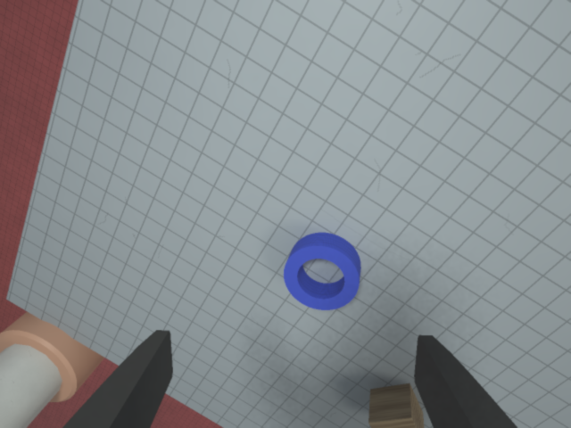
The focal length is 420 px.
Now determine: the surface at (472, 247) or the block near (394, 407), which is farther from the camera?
The block near (394, 407).
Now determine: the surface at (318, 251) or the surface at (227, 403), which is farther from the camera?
The surface at (227, 403).
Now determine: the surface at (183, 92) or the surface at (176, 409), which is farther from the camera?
The surface at (176, 409).
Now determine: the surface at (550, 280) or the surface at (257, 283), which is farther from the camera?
The surface at (257, 283).
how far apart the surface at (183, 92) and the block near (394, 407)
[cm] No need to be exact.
27 centimeters.
